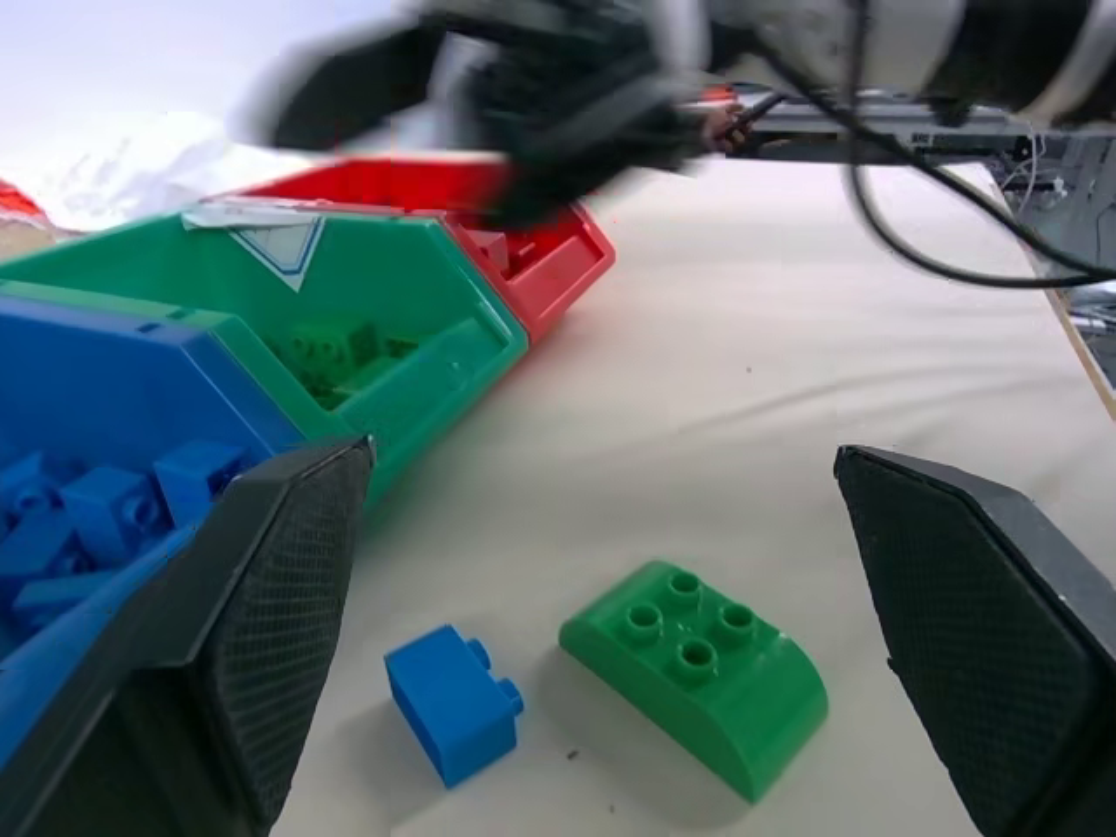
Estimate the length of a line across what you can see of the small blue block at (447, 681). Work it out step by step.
True size ≈ 3.3 cm
Endpoints: (422, 638), (494, 759)
Apparent size = √((494 - 422)² + (759 - 638)²) = 141 px
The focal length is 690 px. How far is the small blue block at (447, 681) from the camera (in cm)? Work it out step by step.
Distance from the camera = focal length × true size / apparent size = 690 × 3.3 / 141 = 16.1 cm
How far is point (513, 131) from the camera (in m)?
0.189
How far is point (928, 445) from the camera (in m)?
0.254
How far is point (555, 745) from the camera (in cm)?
15.9
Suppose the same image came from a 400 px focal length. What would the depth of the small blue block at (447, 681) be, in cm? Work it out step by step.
Distance from the camera = focal length × true size / apparent size = 400 × 3.3 / 141 = 9.4 cm
